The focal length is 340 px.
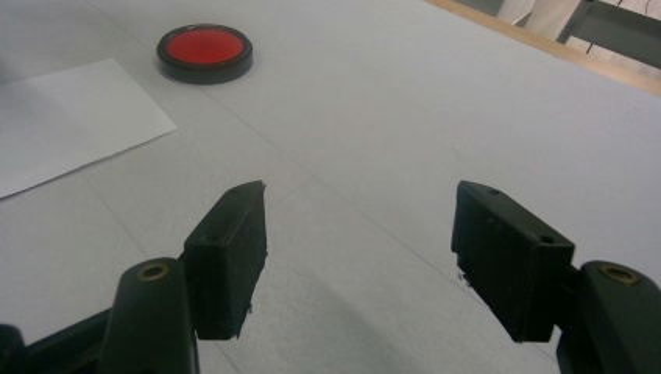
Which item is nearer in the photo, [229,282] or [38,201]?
[229,282]

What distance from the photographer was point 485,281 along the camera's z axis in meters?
0.084

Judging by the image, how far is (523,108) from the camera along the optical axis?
264mm

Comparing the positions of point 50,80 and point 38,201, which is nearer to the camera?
point 38,201

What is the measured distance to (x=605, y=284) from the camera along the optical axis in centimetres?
6.1

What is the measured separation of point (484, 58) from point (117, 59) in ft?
1.009

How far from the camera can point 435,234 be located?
17.5cm

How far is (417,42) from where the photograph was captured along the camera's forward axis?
1.045ft

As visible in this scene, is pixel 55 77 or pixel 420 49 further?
pixel 420 49

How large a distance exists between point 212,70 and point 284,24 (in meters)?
0.117

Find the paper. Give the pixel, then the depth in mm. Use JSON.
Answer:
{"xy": [70, 117], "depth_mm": 204}

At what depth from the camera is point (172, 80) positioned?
241mm

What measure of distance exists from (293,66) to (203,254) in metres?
0.231

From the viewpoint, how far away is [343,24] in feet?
1.082

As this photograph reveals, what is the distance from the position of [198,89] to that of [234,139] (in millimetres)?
59

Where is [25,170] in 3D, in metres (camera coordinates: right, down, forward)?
(-0.158, -0.008, 0.174)

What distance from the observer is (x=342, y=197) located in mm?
186

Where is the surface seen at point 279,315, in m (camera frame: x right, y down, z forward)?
(-0.021, 0.053, 0.140)
